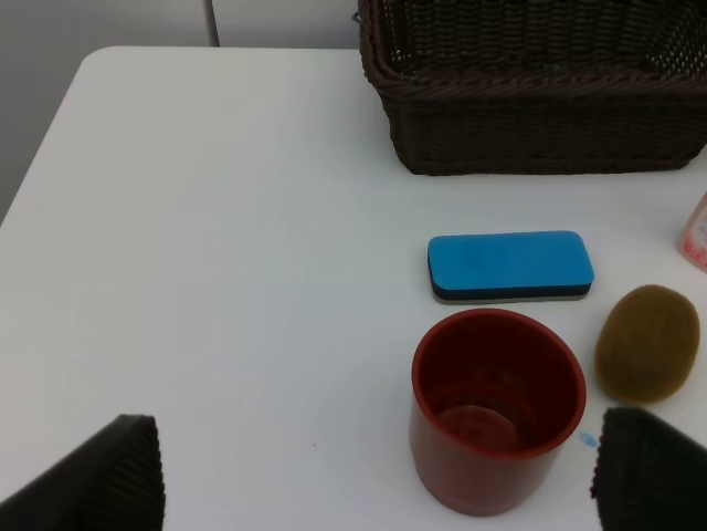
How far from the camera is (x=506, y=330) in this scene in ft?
1.233

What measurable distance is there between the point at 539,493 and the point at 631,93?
28.5 centimetres

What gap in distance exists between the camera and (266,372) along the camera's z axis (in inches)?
17.32

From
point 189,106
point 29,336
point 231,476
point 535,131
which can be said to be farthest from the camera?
point 189,106

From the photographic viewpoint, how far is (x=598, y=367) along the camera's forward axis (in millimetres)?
428

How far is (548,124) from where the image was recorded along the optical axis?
51.9 cm

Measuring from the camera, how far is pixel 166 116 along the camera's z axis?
61.9 centimetres

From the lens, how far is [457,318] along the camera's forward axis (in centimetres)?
36.7

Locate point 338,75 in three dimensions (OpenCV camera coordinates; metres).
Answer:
(-0.014, -0.183, 0.664)

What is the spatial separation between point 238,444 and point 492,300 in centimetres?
20.0

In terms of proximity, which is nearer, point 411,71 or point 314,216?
point 314,216

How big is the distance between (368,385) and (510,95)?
0.228 metres

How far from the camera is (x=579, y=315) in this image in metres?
0.475

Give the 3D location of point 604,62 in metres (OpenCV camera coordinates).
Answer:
(0.248, -0.195, 0.665)

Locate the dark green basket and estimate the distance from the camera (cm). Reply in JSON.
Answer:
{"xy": [530, 133], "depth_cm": 52.8}

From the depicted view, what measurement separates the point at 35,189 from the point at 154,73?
0.180 metres

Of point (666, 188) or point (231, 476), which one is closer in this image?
point (231, 476)

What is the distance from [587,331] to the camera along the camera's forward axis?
18.35 inches
